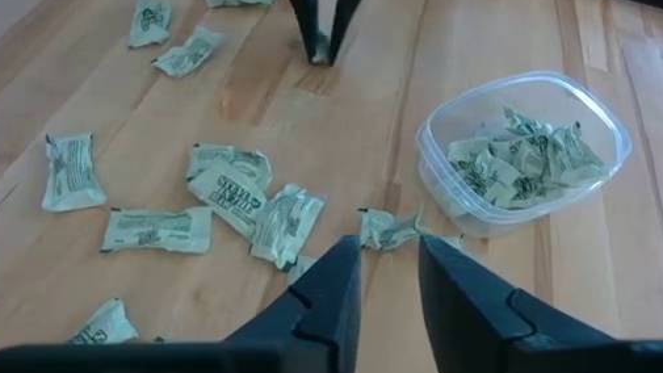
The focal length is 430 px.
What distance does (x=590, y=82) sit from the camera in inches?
15.13

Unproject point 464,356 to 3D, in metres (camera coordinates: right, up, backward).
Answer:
(0.024, -0.031, -0.076)

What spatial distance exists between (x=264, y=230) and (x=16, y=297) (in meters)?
0.13

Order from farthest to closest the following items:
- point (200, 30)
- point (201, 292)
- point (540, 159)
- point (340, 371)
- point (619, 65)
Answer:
1. point (619, 65)
2. point (200, 30)
3. point (540, 159)
4. point (201, 292)
5. point (340, 371)

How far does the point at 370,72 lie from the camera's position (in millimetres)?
358

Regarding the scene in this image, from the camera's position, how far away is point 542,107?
330 mm

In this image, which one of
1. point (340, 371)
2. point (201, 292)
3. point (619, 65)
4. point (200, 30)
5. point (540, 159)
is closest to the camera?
point (340, 371)

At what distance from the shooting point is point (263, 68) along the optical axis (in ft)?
1.14

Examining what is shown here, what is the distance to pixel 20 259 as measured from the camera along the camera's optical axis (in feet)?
0.80

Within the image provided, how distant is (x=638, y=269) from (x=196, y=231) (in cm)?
29.2

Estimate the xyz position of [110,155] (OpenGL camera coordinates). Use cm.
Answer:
(-14.3, 2.0, -28.7)

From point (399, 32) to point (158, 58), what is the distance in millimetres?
209

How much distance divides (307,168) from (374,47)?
0.15 metres

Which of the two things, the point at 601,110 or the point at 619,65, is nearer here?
the point at 601,110

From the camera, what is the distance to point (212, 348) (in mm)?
36

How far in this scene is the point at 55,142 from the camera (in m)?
0.28

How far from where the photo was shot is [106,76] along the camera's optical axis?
1.065 ft

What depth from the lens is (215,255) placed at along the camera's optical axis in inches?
10.09

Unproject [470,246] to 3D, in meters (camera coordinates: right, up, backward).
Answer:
(0.092, -0.039, -0.276)

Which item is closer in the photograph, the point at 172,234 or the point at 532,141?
the point at 172,234

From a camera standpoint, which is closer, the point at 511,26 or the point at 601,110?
the point at 601,110

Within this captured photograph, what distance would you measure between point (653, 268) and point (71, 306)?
1.187 feet

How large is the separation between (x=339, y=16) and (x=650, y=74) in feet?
1.05
